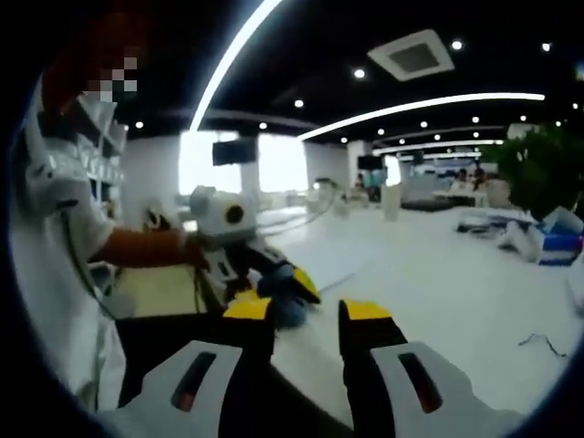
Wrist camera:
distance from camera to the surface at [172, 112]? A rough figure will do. 3.0 m
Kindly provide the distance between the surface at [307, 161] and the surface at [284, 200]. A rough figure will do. 1.5 m
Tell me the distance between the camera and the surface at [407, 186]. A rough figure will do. 1.6 m
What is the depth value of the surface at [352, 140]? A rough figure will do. 5.6 m
